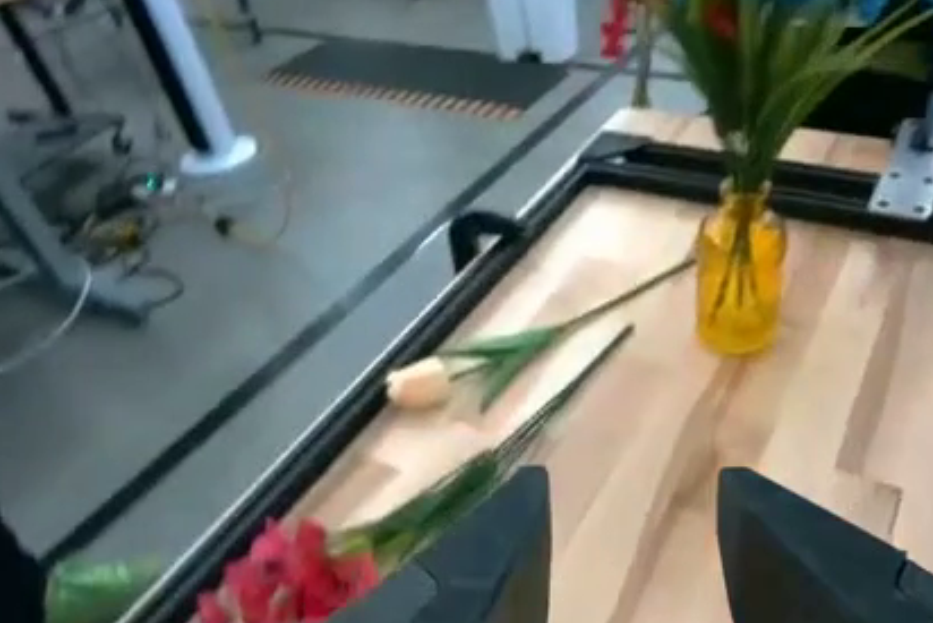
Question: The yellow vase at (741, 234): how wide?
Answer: 59 mm

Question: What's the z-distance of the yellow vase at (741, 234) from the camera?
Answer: 503 mm

